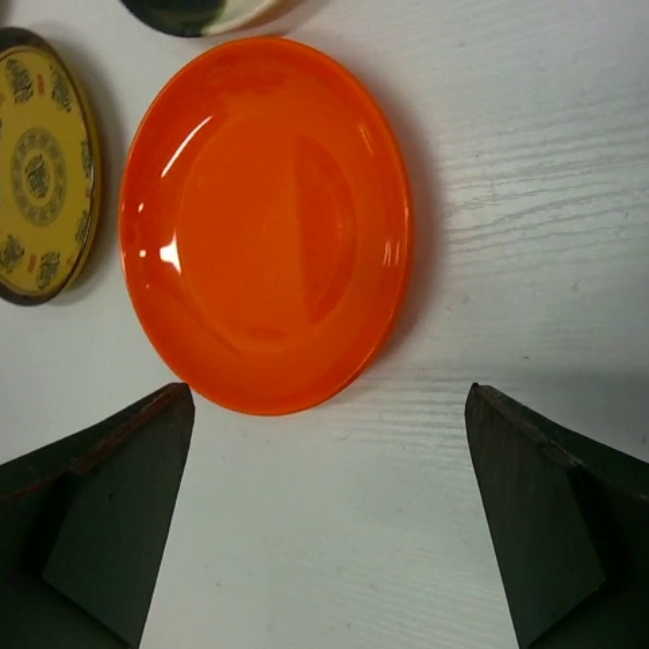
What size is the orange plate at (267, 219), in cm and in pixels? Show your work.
Actual span ~ 14.7 cm
Edge pixels: (265, 38), (265, 414)
Apparent span = 414 - 38 = 376 px
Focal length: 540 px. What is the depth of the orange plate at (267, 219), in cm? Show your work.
Depth = focal length * actual span / apparent span = 540 * 14.7 / 376 = 21.1 cm
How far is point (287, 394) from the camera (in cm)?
22.3
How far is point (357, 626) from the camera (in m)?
0.234
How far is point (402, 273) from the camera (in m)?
0.186
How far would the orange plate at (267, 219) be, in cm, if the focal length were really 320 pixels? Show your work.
Depth = focal length * actual span / apparent span = 320 * 14.7 / 376 = 12.5 cm
